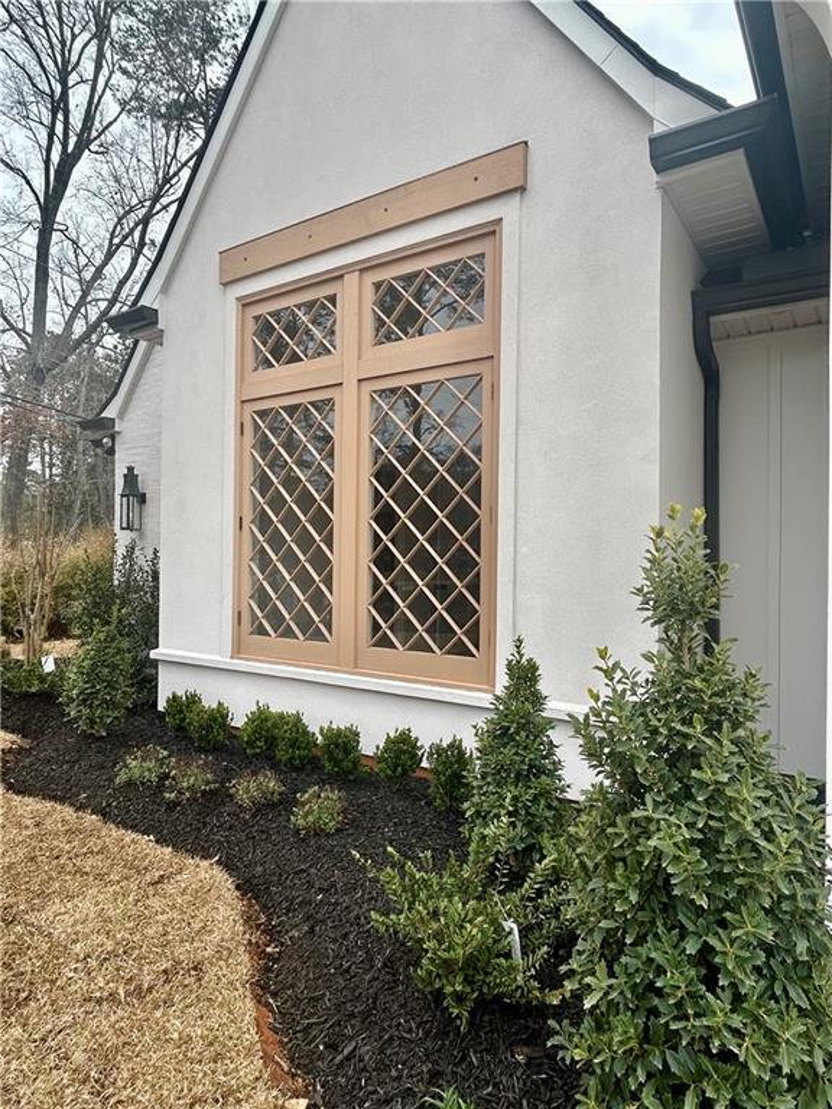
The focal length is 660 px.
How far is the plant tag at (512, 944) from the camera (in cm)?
243.6
